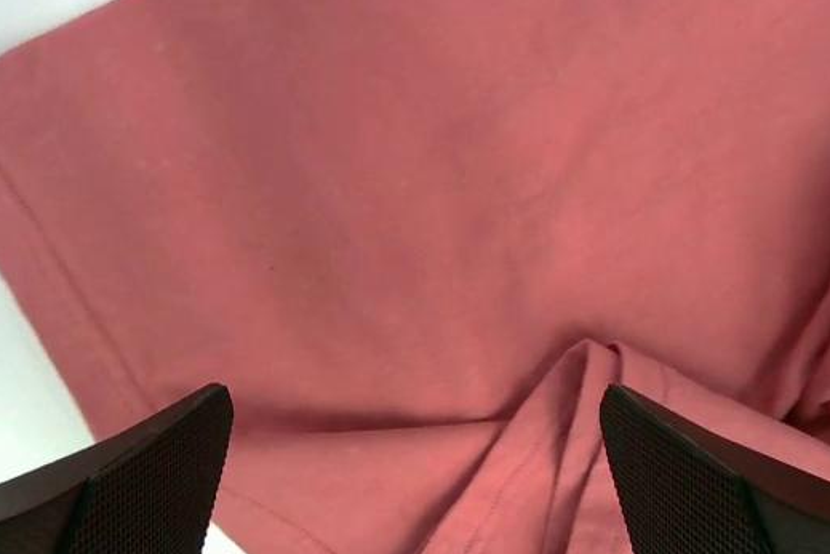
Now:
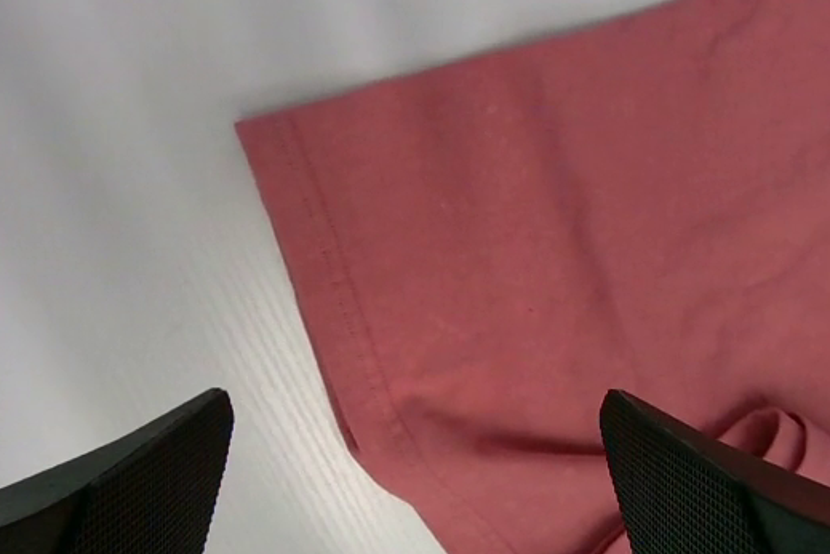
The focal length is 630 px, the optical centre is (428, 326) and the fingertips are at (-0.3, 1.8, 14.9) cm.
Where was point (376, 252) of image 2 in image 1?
[80, 228]
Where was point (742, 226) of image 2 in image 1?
[492, 130]
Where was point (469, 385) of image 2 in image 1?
[225, 365]
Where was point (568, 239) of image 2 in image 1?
[290, 179]
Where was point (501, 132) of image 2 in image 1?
[177, 69]
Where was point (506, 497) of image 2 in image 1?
[296, 491]
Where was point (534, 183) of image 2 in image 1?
[232, 121]
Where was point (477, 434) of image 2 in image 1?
[247, 421]
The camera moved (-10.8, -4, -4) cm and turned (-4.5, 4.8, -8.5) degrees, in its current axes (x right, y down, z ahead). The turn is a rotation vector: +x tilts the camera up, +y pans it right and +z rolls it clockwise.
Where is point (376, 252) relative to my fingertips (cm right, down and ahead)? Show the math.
In image 1: (80, 228)
Lens distortion: small
With the camera's turn undone = (80, 228) rotated by (4.5, -4.8, 8.5) degrees = (24, 112)
Shift in x = 24 - 376 = -352 px
Pixels from centre = 24 - 428 = -404 px
Depth = (focal length * move right - pixels from centre * move ahead) / shift = (630 * (-10.8) - (-404) * (-4)) / (-352) = (-6804 - 1616) / (-352) = -8420 / (-352) = 23.9 cm
Right of the camera = (x - centre x) * depth / focal length = (376 - 428) * 23.9 / 630 = -2.0 cm
Down from the camera = (y - centre y) * depth / focal length = (252 - 326) * 23.9 / 630 = -2.8 cm
Offset = (right, down, depth) - fingertips = (-2.0, -2.8, 23.9) - (-0.3, 1.8, 14.9) = (-1.7, -4.6, 9.0) cm
Between the fingers? no
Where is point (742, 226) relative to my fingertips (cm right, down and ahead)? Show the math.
In image 1: (492, 130)
Lens distortion: small
With the camera's turn undone = (492, 130) rotated by (4.5, -4.8, 8.5) degrees = (473, 84)
Shift in x = 473 - 742 = -269 px
Pixels from centre = 473 - 428 = 45 px
Depth = (focal length * move right - pixels from centre * move ahead) / shift = (630 * (-10.8) - 45 * (-4)) / (-269) = (-6804 - (-180)) / (-269) = -6624 / (-269) = 24.6 cm
Right of the camera: about 12.4 cm
Down from the camera: about -4.0 cm
Offset = (right, down, depth) - fingertips = (12.4, -4.0, 24.6) - (-0.3, 1.8, 14.9) = (12.7, -5.8, 9.7) cm
Between the fingers? no
